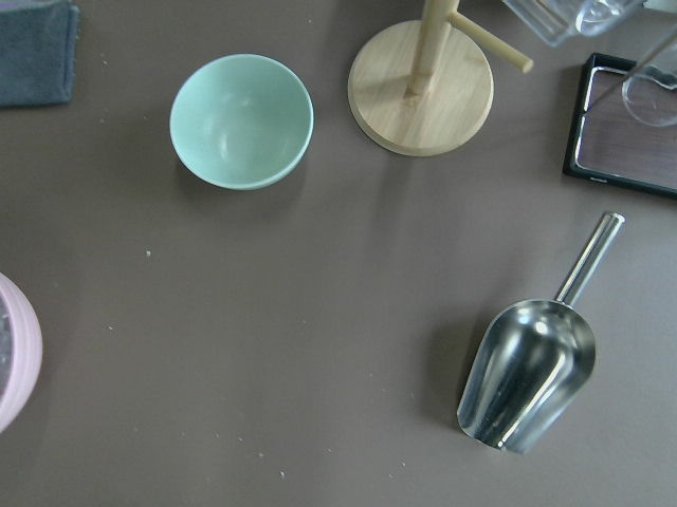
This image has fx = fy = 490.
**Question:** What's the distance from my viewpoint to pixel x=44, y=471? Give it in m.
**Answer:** I'd estimate 0.463 m.

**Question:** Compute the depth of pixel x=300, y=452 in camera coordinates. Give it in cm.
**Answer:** Close to 46.3 cm.

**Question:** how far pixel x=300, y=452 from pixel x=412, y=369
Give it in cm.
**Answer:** Around 13.2 cm, point to point.

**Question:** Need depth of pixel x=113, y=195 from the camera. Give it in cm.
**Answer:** It's about 50.8 cm away.

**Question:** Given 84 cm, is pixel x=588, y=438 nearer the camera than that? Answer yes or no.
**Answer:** Yes.

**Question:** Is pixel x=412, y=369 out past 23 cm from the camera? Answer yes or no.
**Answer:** Yes.

